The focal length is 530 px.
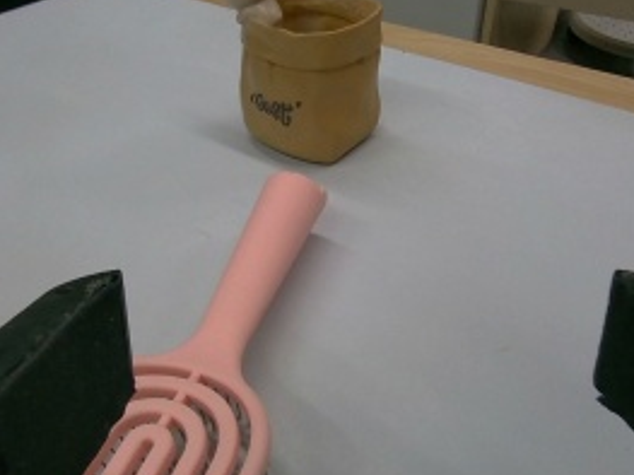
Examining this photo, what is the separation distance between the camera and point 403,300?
0.226m

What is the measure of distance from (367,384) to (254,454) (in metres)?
0.062

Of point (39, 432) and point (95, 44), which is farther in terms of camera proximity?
point (95, 44)

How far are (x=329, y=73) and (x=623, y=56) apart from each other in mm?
1749

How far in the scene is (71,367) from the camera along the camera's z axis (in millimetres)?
73

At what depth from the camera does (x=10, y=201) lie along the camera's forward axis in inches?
11.72

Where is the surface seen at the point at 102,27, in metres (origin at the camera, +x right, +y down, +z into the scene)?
(-0.205, -0.200, 0.505)

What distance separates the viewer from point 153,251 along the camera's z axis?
0.258 meters

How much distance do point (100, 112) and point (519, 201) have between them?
287 millimetres

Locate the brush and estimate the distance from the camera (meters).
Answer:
(251, 283), 0.206 meters

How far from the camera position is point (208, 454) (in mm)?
149

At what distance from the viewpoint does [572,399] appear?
185 millimetres

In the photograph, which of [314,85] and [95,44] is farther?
[95,44]

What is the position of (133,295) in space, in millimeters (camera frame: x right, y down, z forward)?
(-83, 26, 237)

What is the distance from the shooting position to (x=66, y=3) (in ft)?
1.882

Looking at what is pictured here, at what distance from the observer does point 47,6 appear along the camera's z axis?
0.573 metres

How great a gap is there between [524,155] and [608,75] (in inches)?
7.01

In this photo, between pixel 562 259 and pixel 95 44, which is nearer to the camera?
pixel 562 259
